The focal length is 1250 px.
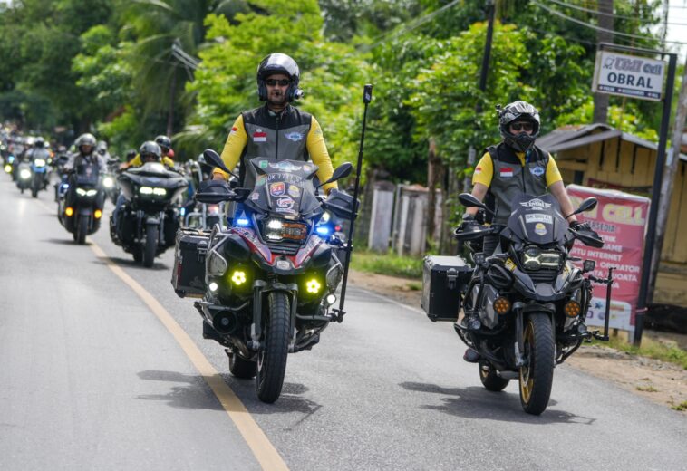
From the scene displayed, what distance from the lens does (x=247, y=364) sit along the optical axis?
9.05 m

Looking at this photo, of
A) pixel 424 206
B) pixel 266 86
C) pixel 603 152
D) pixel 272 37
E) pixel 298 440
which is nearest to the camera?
pixel 298 440

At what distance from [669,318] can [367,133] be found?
48.5ft

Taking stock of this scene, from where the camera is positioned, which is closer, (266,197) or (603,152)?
(266,197)

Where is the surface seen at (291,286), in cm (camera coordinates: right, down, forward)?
(-34, 33, 802)

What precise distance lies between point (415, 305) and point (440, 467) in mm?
11682

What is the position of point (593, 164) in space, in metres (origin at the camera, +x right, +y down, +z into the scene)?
(4.21, -1.20, 21.05)

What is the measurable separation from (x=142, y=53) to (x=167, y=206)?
3812cm

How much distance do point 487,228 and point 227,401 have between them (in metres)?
2.31

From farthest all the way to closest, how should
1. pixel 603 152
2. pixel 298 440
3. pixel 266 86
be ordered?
pixel 603 152
pixel 266 86
pixel 298 440

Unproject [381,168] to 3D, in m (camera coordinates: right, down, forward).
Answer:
(1.07, -1.92, 35.38)

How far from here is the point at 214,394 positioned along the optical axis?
8391mm

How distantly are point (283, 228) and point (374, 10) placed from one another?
169 feet

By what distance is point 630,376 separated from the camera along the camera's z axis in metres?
12.7

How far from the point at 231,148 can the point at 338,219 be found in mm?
16112

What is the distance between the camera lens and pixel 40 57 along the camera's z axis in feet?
254

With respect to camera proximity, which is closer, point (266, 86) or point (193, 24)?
point (266, 86)

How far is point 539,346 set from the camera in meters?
8.34

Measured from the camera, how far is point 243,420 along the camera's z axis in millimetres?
7512

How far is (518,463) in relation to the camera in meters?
7.02

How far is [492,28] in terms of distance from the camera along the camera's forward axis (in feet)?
79.9

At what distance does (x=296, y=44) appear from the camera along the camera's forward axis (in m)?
39.7

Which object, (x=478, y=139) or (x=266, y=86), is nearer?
(x=266, y=86)
